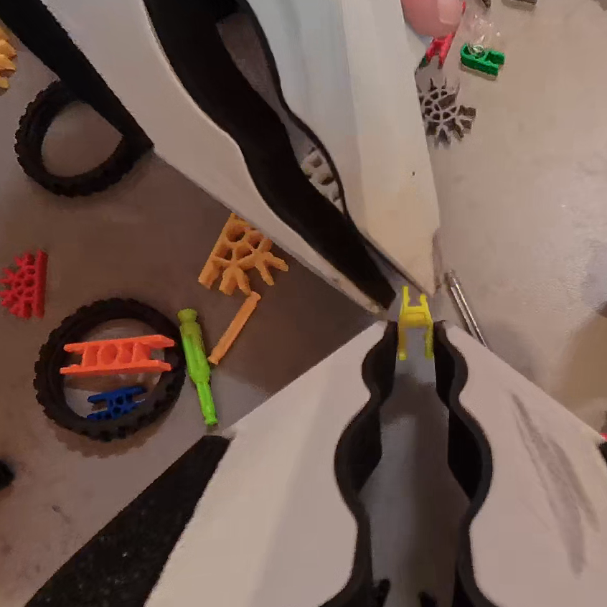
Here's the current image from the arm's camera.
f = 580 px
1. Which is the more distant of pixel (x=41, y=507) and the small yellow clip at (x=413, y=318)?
pixel (x=41, y=507)
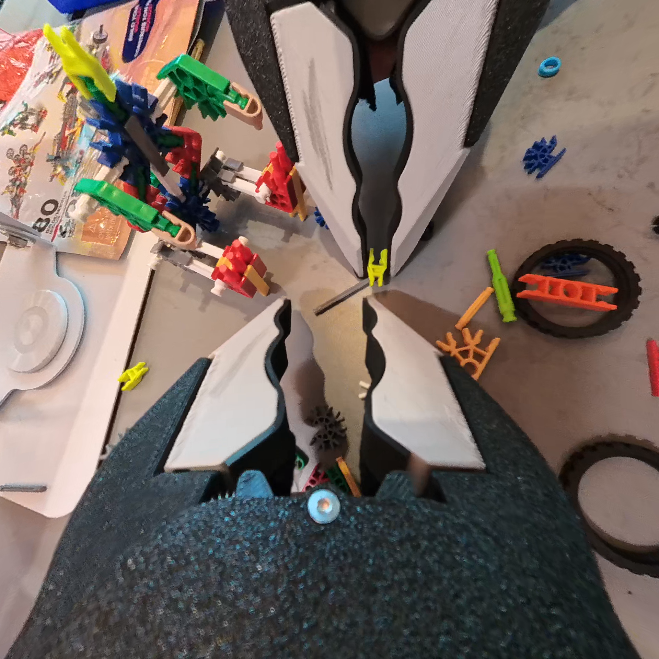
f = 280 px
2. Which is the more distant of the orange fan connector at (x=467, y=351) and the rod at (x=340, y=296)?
the rod
